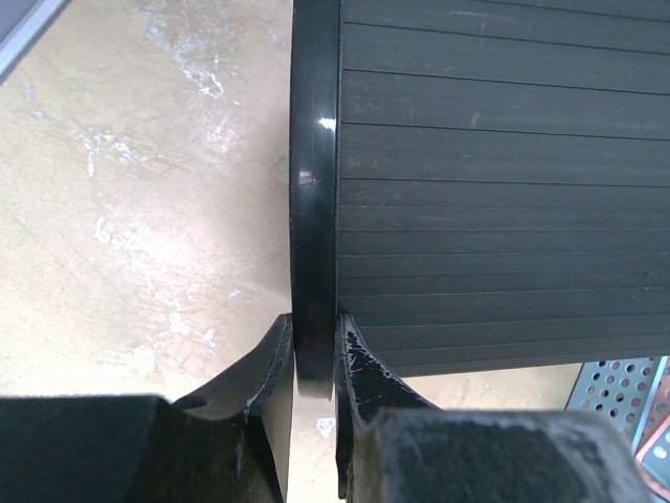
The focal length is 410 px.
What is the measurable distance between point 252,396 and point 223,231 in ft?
0.867

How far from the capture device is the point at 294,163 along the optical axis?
11.8 centimetres

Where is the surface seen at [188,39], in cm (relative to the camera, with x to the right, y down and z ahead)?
(-12.2, -17.4, 32.5)

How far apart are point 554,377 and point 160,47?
47.4 cm

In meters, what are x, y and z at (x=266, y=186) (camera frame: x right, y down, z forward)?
(-0.061, -0.057, 0.337)

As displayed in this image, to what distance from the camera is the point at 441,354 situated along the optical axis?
19.6cm

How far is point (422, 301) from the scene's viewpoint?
0.186m

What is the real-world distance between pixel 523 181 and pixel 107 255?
0.282m

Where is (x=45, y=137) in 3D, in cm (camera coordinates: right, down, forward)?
(-21.3, -8.5, 29.1)

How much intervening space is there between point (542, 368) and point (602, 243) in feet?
0.839

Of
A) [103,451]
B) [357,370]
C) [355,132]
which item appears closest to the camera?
[103,451]

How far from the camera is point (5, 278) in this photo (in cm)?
27.9

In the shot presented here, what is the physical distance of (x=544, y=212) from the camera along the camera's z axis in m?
0.190

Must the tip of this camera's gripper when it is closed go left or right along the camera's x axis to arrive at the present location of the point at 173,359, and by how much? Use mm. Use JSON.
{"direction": "left", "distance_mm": 119}

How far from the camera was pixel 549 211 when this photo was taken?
0.626ft

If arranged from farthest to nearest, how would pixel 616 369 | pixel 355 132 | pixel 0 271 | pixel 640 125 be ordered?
pixel 616 369 → pixel 0 271 → pixel 640 125 → pixel 355 132

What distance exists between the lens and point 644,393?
349 mm

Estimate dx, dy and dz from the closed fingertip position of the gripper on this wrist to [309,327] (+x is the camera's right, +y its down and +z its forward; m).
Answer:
(-0.002, -0.001, -0.016)

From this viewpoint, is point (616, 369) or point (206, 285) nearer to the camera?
point (206, 285)

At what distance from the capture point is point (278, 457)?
0.086 meters

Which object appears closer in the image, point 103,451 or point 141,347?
point 103,451

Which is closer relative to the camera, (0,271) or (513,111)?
(513,111)

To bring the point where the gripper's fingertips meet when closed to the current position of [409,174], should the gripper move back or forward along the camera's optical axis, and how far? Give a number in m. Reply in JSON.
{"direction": "forward", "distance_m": 0.023}

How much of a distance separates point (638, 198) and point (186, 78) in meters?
0.318

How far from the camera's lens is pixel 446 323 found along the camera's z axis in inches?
7.53

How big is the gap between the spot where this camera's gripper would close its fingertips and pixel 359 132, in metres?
0.078
